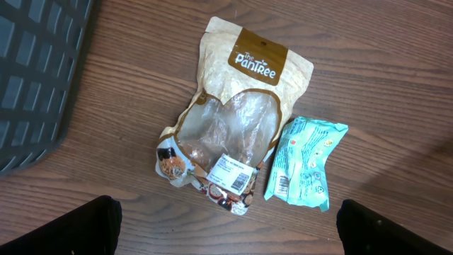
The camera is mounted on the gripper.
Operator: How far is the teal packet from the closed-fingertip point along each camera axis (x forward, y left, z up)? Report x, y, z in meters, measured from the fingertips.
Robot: [0.190, -0.107, 0.023]
